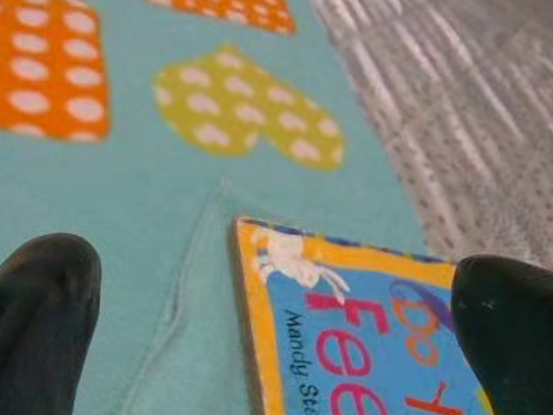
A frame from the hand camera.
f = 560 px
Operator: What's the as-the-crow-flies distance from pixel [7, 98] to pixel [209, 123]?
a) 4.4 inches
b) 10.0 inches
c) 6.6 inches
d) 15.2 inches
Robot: a)
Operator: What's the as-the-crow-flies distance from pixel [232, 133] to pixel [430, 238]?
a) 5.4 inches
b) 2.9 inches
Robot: a)
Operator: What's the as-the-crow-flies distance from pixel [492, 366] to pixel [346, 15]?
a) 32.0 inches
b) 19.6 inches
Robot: b)
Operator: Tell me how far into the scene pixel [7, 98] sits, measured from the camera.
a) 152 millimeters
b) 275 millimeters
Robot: b)
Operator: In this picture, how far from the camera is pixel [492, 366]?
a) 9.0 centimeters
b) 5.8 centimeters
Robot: a)
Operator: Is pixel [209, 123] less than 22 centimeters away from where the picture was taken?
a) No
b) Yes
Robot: a)
